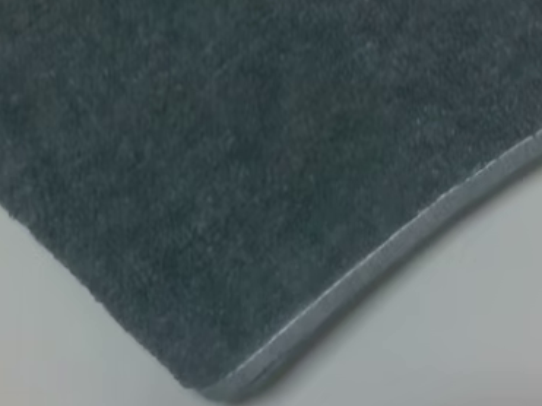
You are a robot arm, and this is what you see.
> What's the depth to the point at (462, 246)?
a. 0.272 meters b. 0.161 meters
a.
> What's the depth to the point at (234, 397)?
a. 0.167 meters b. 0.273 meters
b.
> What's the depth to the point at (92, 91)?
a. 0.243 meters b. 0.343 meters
a.
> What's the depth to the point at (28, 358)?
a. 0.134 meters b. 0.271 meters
b.
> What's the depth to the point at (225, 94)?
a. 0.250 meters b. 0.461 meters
a.
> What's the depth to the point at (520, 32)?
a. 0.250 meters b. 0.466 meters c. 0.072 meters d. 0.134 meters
a.
